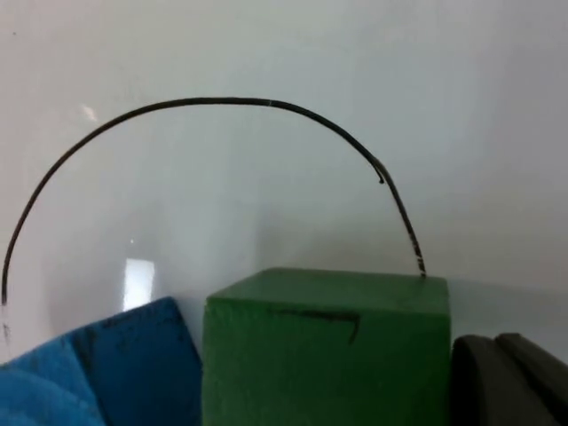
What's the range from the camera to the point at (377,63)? 15.4 centimeters
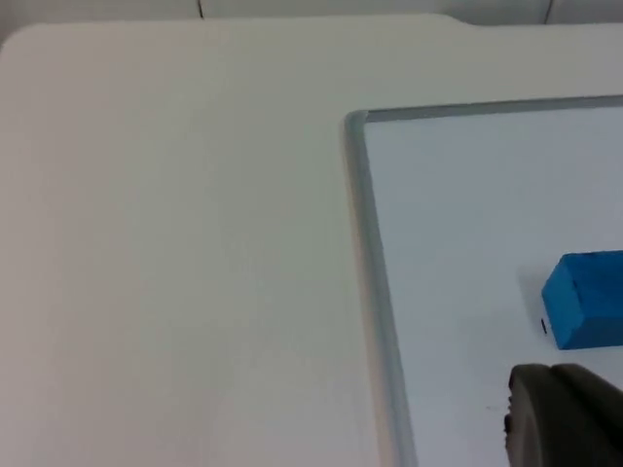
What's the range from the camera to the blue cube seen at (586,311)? 37.3 centimeters
